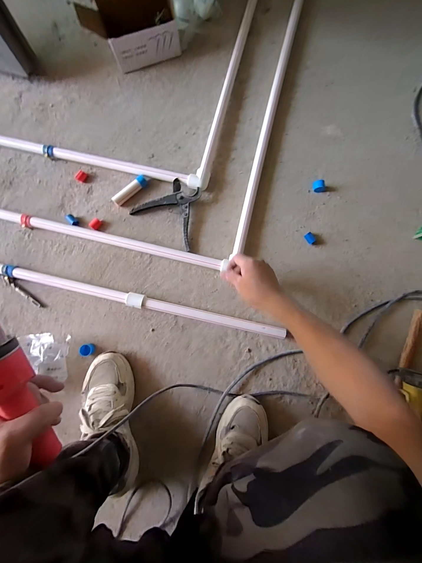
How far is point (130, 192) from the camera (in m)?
0.586
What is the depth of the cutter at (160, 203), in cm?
59.5
